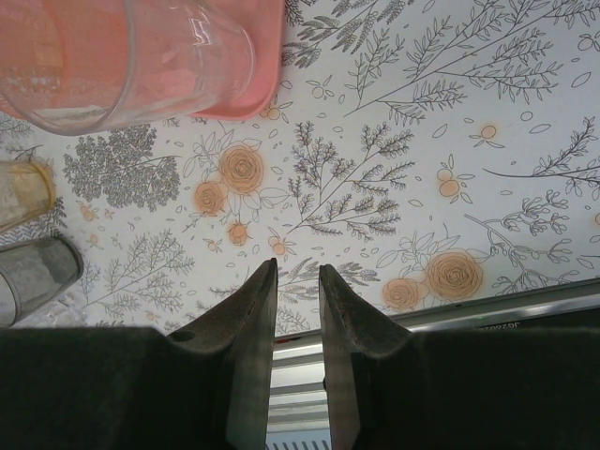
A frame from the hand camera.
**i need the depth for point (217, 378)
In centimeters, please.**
Depth: 5.3 centimeters.

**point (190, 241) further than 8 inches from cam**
yes

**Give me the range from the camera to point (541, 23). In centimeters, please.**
The camera is 21.0 centimeters from point (541, 23).

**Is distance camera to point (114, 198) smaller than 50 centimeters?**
yes

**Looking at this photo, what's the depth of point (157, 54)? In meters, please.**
It's 0.151 meters away.

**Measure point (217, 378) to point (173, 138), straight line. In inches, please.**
About 11.3 inches, straight-line.

